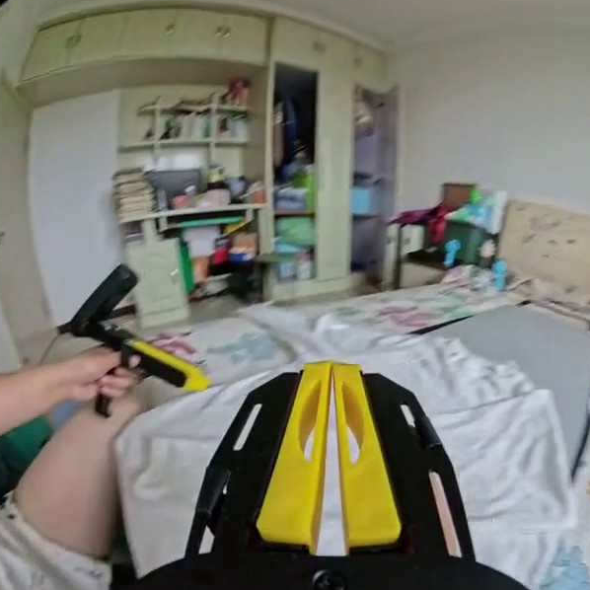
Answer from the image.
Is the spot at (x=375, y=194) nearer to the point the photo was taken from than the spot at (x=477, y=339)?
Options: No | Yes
No
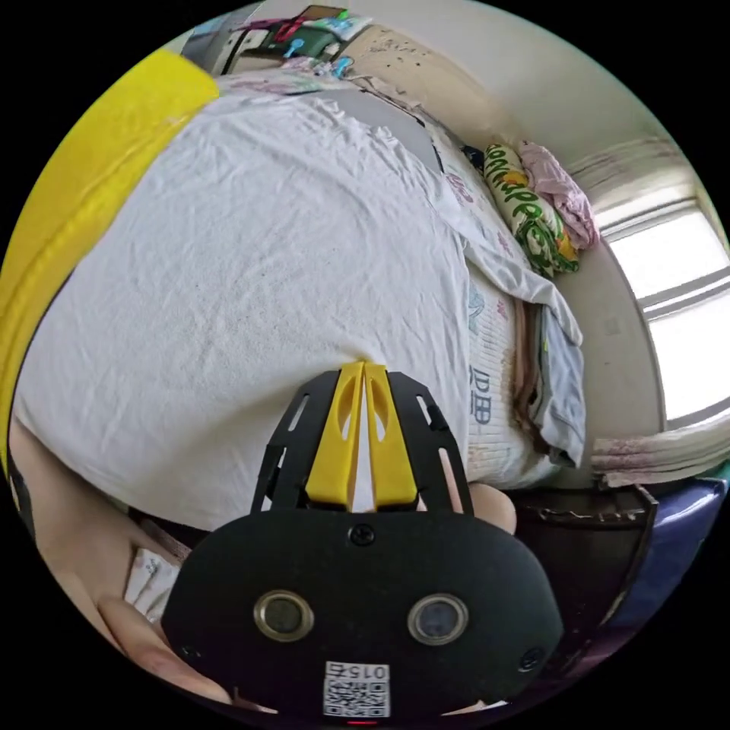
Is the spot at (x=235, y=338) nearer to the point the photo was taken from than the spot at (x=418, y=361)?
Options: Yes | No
Yes
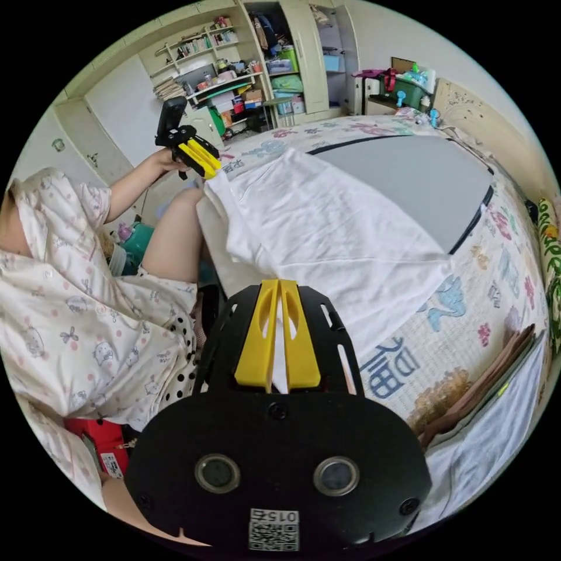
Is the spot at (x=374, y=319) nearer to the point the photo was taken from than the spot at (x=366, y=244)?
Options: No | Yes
Yes
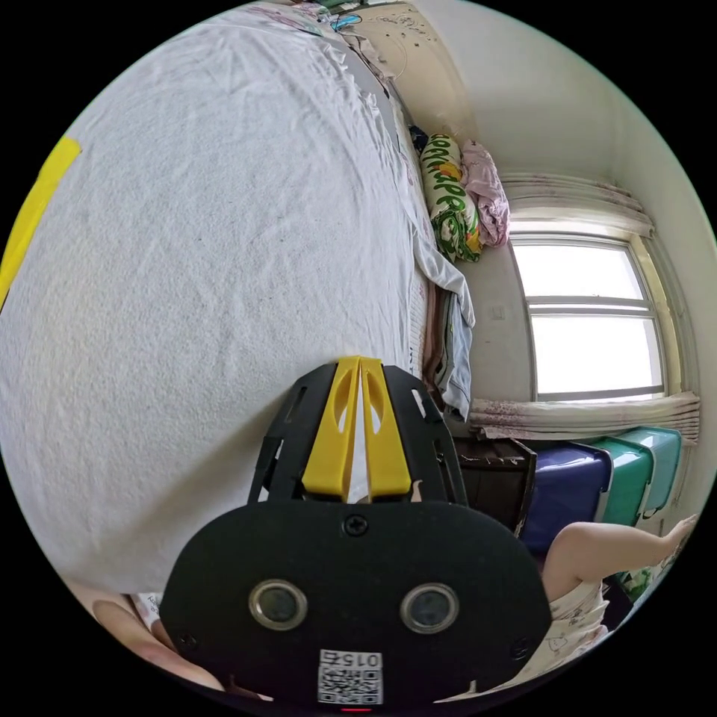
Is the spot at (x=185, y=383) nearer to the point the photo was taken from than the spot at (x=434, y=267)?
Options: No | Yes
Yes
